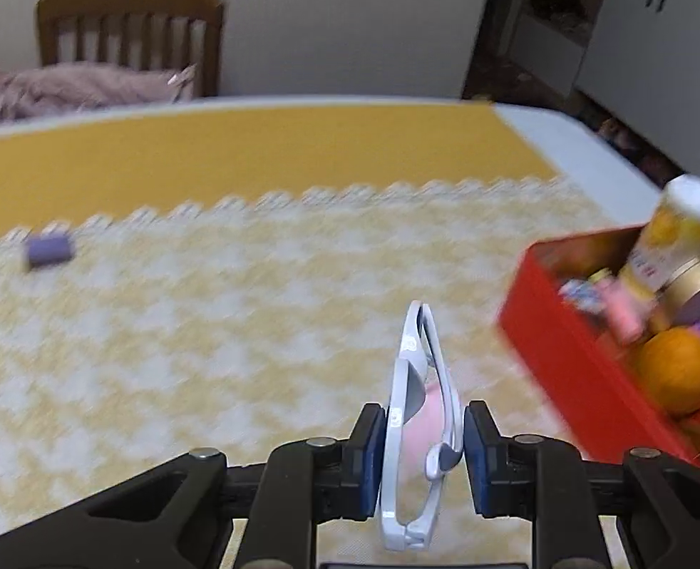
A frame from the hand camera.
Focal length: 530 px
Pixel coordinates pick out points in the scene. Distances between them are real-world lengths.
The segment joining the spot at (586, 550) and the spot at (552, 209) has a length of 445 millimetres.
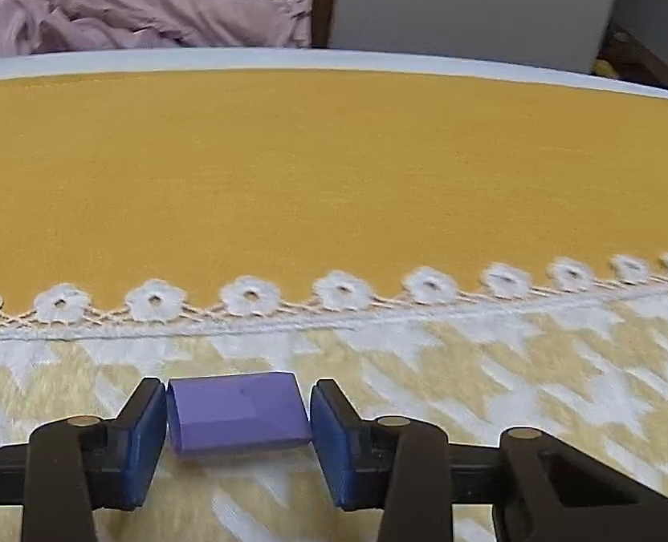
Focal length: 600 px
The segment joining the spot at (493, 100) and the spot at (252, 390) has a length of 266 millimetres.
